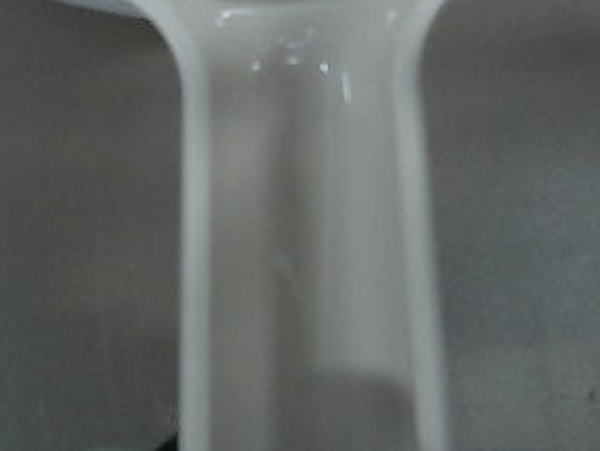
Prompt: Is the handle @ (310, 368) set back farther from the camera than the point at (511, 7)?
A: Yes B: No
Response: B

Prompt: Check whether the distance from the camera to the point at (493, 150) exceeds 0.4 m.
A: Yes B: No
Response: B

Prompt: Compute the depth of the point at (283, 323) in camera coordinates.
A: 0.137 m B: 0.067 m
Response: A

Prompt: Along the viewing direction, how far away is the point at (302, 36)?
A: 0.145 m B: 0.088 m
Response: A

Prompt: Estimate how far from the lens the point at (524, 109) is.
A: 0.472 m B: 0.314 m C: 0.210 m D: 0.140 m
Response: C

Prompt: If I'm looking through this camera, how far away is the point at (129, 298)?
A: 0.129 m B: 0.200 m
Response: B

